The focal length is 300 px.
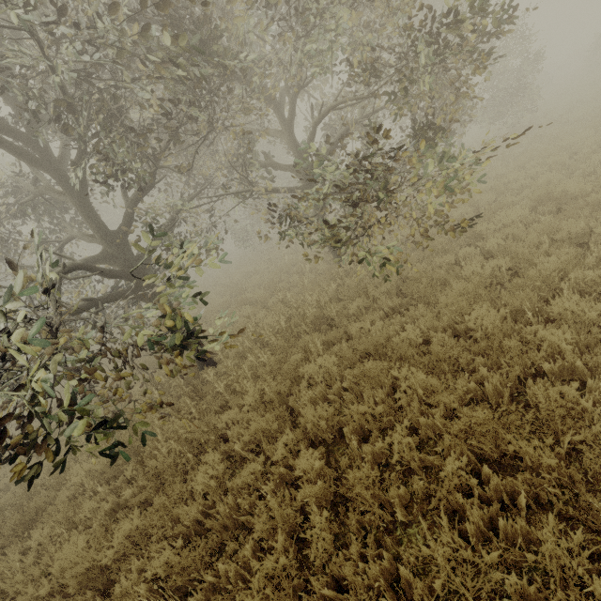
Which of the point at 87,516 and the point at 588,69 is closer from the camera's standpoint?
the point at 87,516

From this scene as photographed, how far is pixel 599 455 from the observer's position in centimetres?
287

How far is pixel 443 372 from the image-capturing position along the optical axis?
4.54 meters

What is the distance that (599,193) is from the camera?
20.0 feet

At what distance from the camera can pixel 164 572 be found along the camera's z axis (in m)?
3.71

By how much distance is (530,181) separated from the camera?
9.28 meters

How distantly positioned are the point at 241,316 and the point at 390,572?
31.5ft

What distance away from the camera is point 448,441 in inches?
135

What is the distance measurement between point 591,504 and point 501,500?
76 cm

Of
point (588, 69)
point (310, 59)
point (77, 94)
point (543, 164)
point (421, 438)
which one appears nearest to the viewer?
point (421, 438)

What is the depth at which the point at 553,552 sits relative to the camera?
2254mm

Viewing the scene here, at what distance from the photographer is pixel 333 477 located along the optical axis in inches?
160

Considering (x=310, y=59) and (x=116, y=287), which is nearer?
(x=310, y=59)

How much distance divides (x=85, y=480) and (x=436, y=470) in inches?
268

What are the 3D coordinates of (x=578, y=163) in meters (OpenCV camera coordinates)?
(8.18, -4.01, 8.83)

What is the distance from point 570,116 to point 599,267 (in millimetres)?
14052

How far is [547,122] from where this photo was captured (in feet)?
47.5

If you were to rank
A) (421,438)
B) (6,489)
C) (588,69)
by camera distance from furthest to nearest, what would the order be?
(588,69) → (6,489) → (421,438)

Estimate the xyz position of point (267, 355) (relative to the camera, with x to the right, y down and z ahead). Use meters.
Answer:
(-0.77, 1.27, 6.96)

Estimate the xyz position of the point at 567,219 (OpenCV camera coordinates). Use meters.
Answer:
(5.83, -1.77, 6.56)

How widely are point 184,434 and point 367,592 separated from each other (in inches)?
159

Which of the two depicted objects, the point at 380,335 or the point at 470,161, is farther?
the point at 380,335

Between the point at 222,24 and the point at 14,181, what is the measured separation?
294 inches
